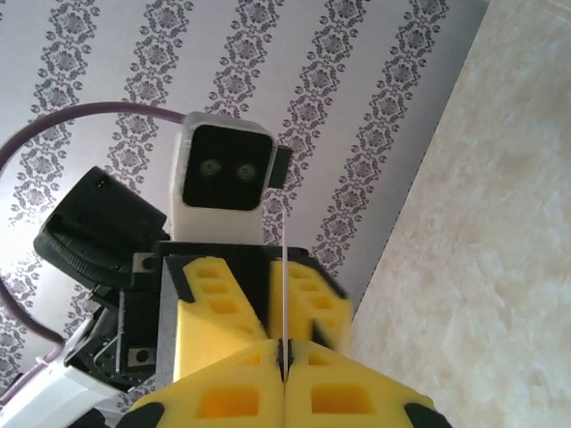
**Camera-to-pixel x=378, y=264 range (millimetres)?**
671 millimetres

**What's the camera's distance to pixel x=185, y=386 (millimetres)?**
68 millimetres

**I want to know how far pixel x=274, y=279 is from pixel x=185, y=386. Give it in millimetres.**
113 millimetres

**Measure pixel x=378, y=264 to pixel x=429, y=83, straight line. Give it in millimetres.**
333 millimetres

